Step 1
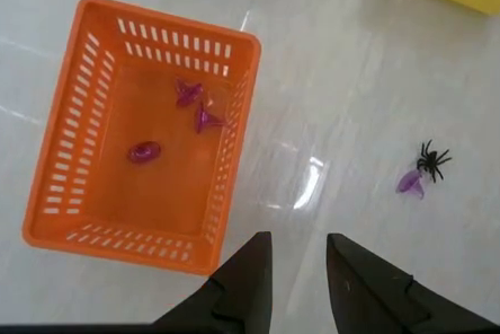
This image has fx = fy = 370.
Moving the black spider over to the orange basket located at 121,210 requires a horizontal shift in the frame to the left.
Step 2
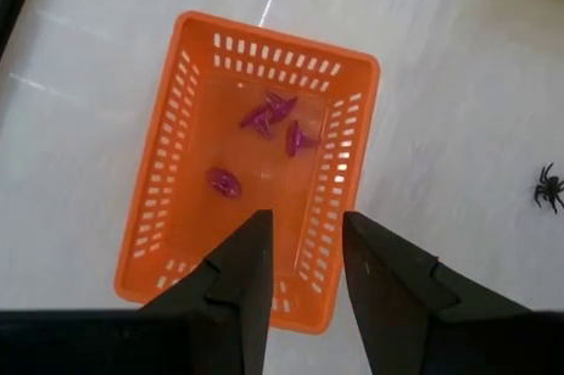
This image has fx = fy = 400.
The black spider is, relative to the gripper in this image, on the right.
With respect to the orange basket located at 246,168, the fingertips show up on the right side of the frame.
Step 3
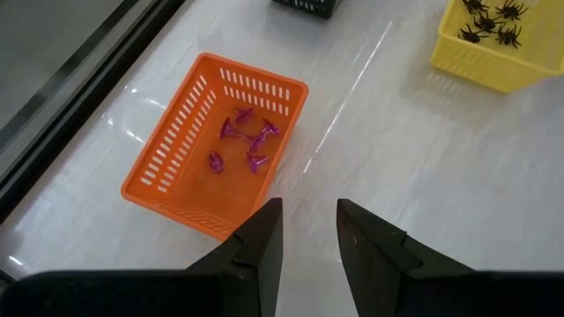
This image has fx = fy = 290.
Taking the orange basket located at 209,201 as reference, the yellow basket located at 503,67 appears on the right side in the photo.
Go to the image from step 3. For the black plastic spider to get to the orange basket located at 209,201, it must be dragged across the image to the left.
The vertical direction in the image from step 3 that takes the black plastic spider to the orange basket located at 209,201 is down.
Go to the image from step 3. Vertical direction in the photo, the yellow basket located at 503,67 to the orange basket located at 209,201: down.
